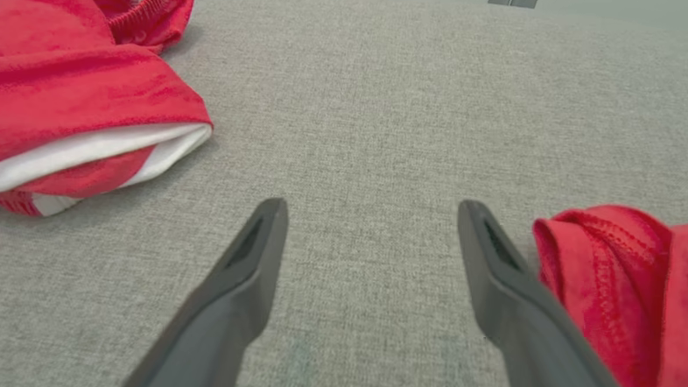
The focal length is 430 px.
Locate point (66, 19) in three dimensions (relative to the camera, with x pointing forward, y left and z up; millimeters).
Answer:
(194, 127, 80)

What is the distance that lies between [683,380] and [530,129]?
13.6cm

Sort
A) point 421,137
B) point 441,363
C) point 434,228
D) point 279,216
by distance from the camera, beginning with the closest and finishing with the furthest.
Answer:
point 279,216
point 441,363
point 434,228
point 421,137

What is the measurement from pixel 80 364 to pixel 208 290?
0.287ft

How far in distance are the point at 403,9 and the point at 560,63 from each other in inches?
4.95

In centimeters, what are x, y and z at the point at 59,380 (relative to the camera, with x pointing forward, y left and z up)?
(13.1, 8.7, -5.7)

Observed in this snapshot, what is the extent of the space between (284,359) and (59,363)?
0.231 feet

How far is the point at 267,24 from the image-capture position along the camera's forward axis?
290 millimetres

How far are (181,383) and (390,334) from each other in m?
0.087

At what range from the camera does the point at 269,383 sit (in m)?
0.131

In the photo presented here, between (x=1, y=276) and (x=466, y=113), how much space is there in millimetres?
211

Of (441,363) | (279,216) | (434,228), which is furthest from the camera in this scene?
(434,228)

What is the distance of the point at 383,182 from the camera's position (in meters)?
0.185

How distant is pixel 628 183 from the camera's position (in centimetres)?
18.7

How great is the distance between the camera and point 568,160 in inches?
7.71

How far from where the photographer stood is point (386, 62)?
25.4 centimetres

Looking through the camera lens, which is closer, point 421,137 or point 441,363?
point 441,363

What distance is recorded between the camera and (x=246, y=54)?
0.259m

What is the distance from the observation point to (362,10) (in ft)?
1.037

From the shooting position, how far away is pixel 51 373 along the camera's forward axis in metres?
0.132

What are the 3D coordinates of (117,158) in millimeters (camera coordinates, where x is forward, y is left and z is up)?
(162, 85, 13)

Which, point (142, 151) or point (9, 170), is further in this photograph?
point (142, 151)

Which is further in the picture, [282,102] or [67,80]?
[282,102]
